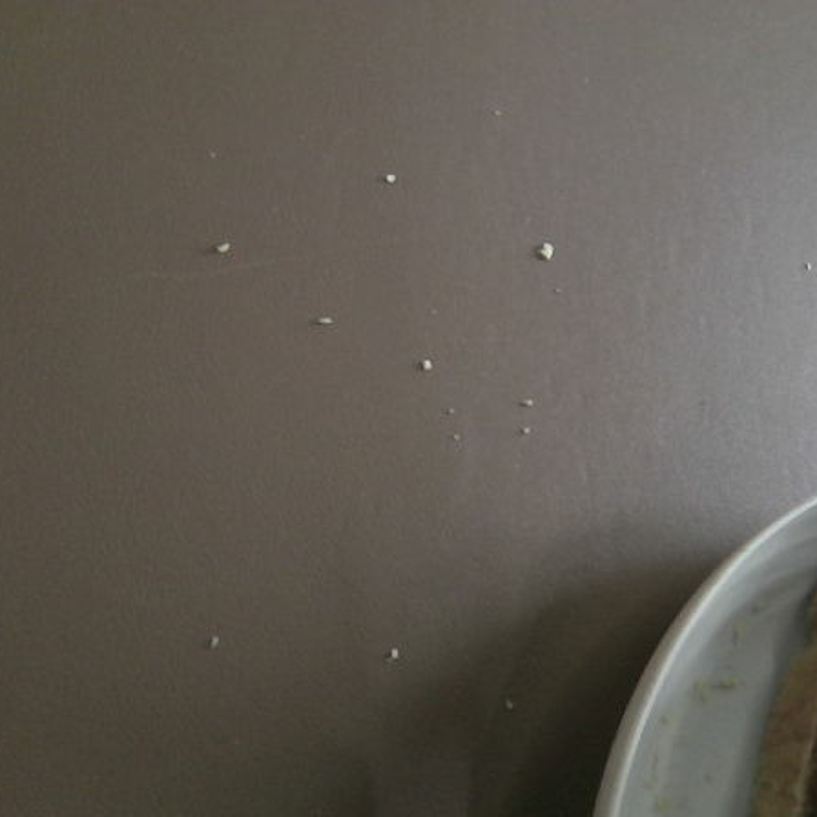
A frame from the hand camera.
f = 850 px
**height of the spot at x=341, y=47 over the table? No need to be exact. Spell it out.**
Zero millimetres.

